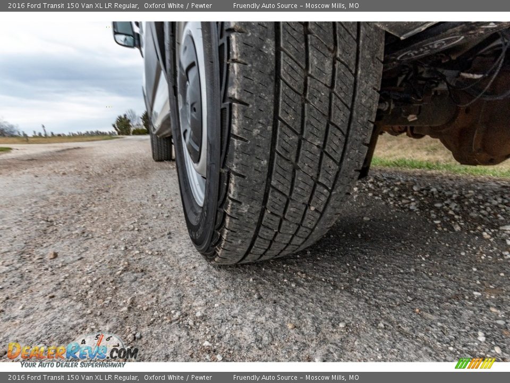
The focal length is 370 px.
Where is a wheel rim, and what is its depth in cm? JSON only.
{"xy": [193, 108], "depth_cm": 71.3}
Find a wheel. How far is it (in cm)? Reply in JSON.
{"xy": [271, 131], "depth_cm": 53.9}
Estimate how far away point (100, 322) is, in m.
0.607
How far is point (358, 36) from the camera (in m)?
0.535
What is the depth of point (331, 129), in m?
0.568
